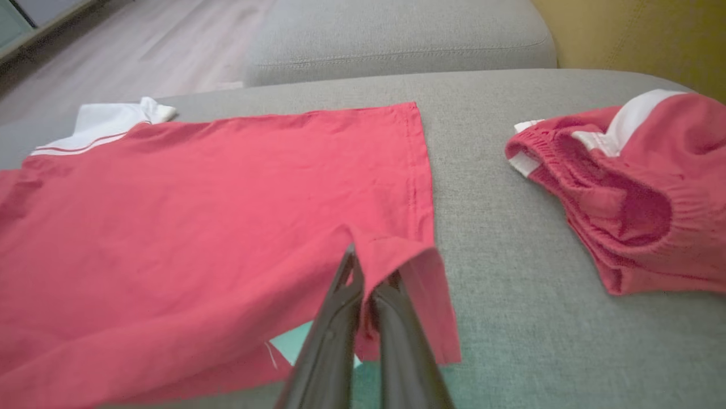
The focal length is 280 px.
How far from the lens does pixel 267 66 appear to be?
467 mm

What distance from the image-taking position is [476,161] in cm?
22.2

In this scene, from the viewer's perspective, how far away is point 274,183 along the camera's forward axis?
22.1 centimetres

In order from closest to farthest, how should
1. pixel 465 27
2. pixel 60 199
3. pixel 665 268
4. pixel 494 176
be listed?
pixel 665 268 → pixel 494 176 → pixel 60 199 → pixel 465 27

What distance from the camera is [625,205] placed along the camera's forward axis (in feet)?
0.500

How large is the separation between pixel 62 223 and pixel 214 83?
116.9 centimetres

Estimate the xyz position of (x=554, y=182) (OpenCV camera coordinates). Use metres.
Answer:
(0.132, -0.031, 0.189)

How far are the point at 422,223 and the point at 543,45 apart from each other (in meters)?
0.455

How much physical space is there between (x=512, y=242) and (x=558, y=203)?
5.1cm

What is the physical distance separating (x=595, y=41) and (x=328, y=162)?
0.470m

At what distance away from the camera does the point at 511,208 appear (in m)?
0.195

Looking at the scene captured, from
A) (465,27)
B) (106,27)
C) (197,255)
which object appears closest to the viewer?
(197,255)

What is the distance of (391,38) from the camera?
44.3 centimetres

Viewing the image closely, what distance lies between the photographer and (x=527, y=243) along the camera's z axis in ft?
0.589

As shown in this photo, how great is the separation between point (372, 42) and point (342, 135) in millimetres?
293

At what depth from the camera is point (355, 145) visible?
0.240 m

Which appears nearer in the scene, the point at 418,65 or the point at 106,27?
the point at 418,65

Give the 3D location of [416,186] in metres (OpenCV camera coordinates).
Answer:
(0.039, -0.030, 0.206)

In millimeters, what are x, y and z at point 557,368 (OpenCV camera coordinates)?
(102, 74, 143)

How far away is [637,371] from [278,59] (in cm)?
56.1

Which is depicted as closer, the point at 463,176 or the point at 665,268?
the point at 665,268

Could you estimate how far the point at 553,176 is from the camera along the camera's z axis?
19.1cm

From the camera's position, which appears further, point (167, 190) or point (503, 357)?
point (167, 190)
